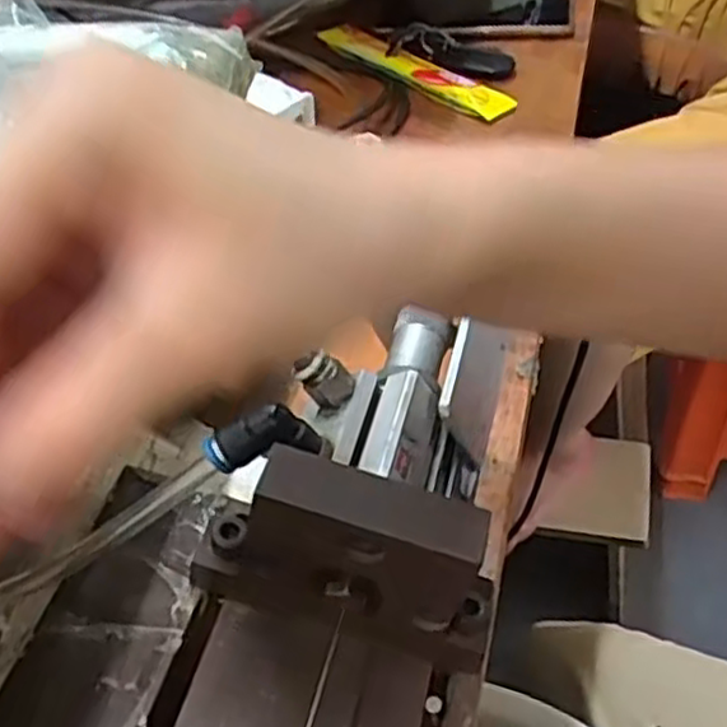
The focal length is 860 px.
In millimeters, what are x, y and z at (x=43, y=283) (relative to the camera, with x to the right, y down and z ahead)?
(-57, -14, 155)

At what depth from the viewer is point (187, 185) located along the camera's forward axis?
156 mm

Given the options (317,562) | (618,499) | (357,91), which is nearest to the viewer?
(317,562)

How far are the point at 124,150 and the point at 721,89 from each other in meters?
0.757

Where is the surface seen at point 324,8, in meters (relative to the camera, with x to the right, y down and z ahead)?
(-0.034, -0.306, 0.737)

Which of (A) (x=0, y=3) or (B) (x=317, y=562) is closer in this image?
(B) (x=317, y=562)

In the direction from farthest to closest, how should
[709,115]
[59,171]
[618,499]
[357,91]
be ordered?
1. [618,499]
2. [709,115]
3. [357,91]
4. [59,171]

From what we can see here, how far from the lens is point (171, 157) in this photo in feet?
0.506

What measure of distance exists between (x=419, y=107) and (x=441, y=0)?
25.0cm

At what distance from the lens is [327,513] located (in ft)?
0.828

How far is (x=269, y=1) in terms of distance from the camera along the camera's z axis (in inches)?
27.59

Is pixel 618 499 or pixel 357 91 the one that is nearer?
pixel 357 91

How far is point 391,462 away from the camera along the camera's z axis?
277 mm

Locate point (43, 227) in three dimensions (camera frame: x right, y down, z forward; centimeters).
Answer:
(-5.6, -2.4, 15.2)

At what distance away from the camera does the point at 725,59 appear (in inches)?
41.36

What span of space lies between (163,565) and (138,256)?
17.7 cm

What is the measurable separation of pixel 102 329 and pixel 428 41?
60.4 cm

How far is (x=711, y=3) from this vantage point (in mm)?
1034

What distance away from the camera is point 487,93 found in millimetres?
617

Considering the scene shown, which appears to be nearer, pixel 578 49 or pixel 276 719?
pixel 276 719

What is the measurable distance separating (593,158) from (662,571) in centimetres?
104.2

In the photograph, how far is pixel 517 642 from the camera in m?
0.581

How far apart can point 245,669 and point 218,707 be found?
1.5 centimetres
